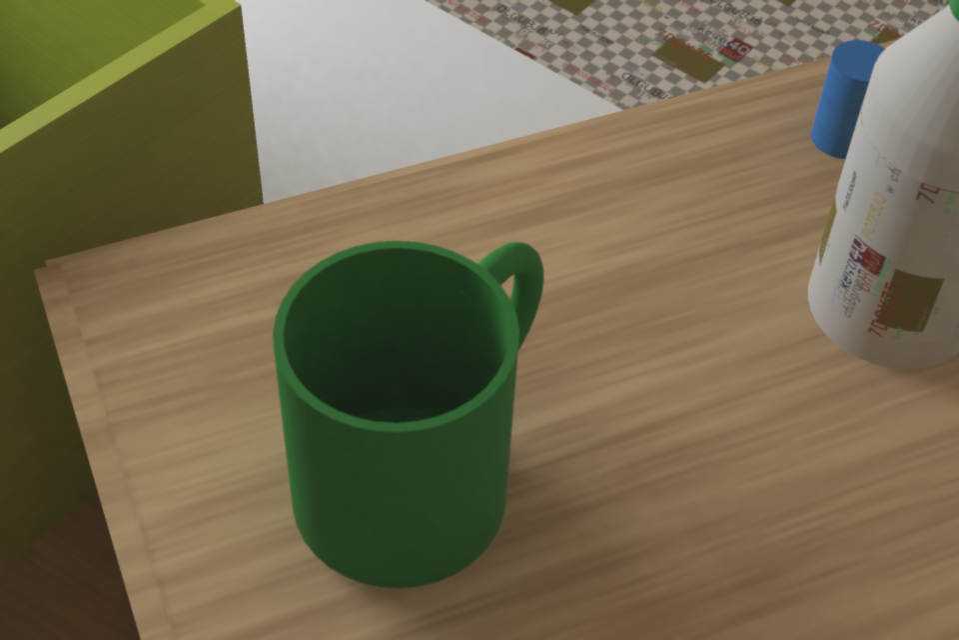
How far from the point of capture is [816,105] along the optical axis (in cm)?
62.5

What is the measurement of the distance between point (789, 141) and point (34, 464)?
0.351 m

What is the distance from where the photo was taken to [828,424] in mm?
521

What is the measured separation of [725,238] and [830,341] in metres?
0.059

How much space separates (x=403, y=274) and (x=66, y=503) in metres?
0.305

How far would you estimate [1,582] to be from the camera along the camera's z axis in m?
0.680

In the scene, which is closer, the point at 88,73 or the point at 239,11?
the point at 239,11

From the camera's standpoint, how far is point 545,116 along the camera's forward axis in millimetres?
887

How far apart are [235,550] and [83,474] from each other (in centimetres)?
23.7

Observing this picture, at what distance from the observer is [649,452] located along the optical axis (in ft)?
1.678

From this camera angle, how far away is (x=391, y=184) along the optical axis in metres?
0.589

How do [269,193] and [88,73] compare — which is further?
[269,193]

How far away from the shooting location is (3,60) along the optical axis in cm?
77.5

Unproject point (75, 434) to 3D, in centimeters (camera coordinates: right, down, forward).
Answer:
(-18.0, 5.1, 67.3)

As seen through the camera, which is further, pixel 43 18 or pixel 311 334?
pixel 43 18

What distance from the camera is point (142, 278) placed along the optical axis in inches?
21.81

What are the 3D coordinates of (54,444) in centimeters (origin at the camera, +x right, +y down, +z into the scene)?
(-18.7, 5.5, 66.5)

